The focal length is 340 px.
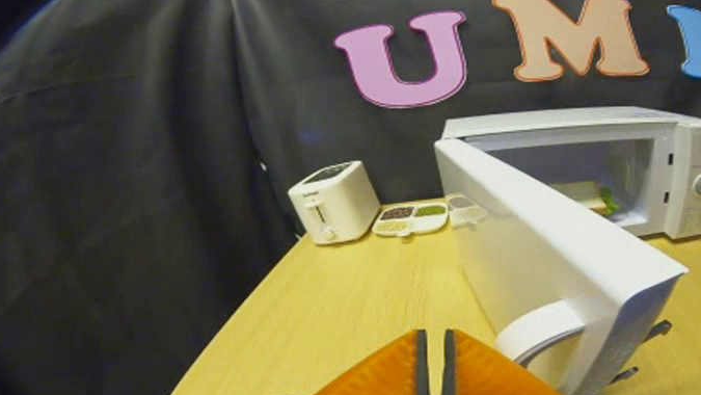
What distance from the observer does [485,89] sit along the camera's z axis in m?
0.672

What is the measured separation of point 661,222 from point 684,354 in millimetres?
271

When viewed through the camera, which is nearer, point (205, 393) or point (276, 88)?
point (205, 393)

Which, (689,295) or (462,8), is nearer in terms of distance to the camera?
(689,295)

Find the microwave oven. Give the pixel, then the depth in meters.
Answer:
(601, 166), 0.473 meters

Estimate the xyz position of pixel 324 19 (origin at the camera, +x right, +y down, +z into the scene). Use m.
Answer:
(-0.091, -0.483, 0.697)

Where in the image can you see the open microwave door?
(543, 244)

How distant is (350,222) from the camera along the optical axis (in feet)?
2.230

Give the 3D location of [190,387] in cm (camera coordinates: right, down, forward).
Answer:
(-24.7, 28.4, 35.4)

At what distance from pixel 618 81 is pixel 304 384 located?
912 mm

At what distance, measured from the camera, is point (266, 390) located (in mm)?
331

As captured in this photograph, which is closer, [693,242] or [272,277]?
[693,242]

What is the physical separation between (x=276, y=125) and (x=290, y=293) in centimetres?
50.1

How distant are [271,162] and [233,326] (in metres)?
0.525

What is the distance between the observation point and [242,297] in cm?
81.2

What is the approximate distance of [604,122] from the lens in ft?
1.067

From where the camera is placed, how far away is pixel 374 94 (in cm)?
75.2

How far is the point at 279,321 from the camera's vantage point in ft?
1.552

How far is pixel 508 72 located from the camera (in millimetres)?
637
